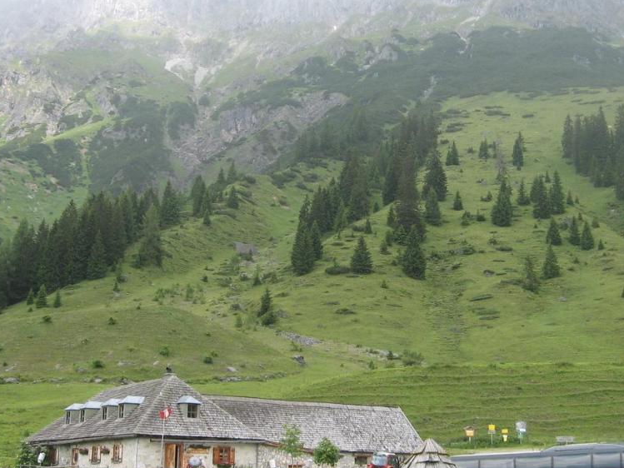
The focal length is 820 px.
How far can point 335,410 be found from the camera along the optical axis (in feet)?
211

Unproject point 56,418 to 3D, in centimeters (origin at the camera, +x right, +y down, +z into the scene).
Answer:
(-2385, 1726, 7774)

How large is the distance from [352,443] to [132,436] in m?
17.1

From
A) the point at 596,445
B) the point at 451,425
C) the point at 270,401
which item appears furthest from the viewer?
the point at 451,425

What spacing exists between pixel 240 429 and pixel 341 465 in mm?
8488

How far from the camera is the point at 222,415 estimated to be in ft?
188

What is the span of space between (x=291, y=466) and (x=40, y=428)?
28.9 meters

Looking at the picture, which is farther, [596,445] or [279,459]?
[279,459]

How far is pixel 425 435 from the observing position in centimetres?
7444

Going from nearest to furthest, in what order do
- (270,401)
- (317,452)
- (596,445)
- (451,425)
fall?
(596,445)
(317,452)
(270,401)
(451,425)

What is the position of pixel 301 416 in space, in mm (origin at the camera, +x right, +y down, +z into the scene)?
(-794, 13736, 61916)

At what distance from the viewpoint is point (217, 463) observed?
180 ft

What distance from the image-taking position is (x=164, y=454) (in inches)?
2090

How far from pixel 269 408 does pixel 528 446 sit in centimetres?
2006

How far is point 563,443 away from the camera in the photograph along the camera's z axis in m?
58.9

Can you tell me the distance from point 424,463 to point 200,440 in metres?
48.4

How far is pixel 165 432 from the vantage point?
5279 cm

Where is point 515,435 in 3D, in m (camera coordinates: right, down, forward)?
(17.80, 17.72, 71.85)

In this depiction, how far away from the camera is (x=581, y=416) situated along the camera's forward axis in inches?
3027

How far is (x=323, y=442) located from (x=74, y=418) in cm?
1972

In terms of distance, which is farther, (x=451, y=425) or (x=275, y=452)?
(x=451, y=425)

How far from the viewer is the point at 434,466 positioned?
25.4 feet

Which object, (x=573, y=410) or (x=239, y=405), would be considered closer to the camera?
(x=239, y=405)
